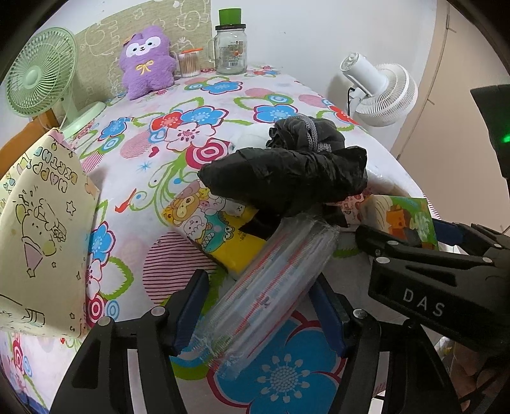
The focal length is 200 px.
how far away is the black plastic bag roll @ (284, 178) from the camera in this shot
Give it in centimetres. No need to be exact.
Approximately 10 centimetres
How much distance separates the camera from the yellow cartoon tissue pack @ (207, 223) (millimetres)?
Approximately 120 millimetres
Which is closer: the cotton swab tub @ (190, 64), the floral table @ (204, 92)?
The floral table
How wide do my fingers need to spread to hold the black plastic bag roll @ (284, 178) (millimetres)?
Approximately 39 millimetres
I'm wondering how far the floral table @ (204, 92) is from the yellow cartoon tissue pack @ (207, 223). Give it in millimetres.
Approximately 315 millimetres
